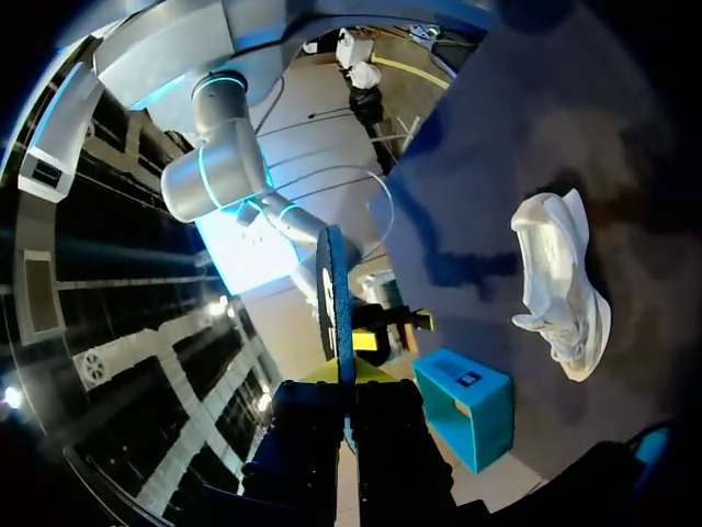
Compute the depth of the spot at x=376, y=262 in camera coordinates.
The spot at x=376, y=262 sits about 93.4 in away.
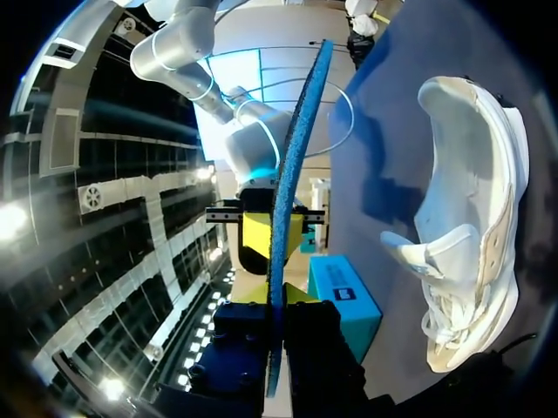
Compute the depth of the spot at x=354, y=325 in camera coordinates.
The spot at x=354, y=325 sits about 13.0 in away.
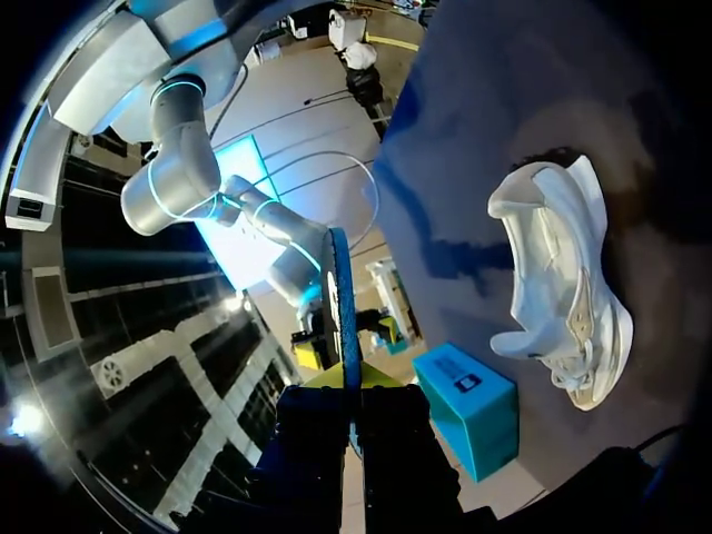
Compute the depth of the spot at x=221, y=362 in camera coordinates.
The spot at x=221, y=362 sits about 175.1 in away.
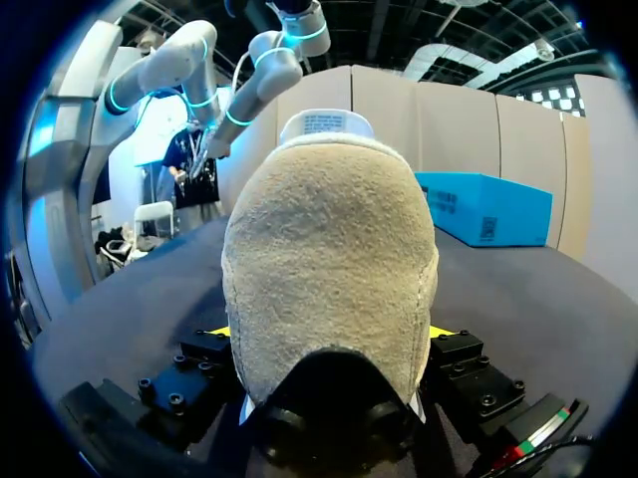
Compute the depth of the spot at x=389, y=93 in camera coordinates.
The spot at x=389, y=93 sits about 55.0 in away.
